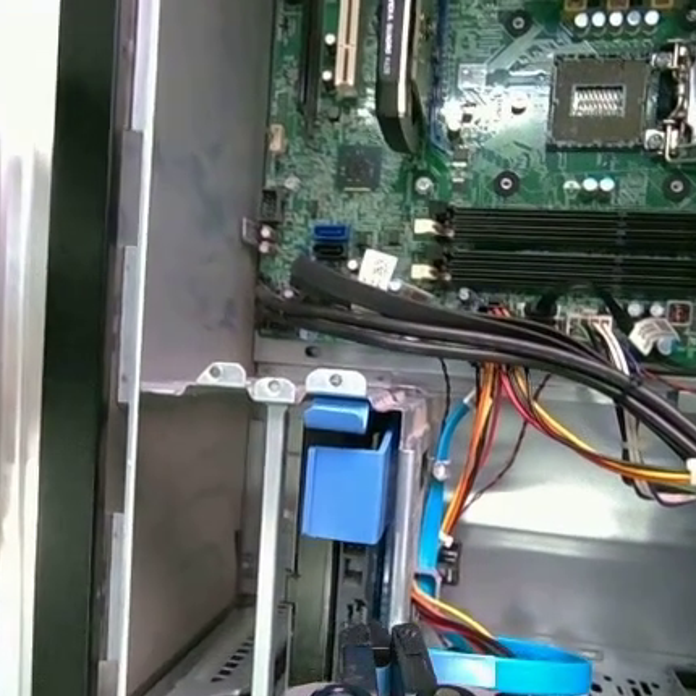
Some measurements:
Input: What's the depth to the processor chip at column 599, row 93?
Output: 29 cm
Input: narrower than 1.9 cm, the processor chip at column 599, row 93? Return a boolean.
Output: false
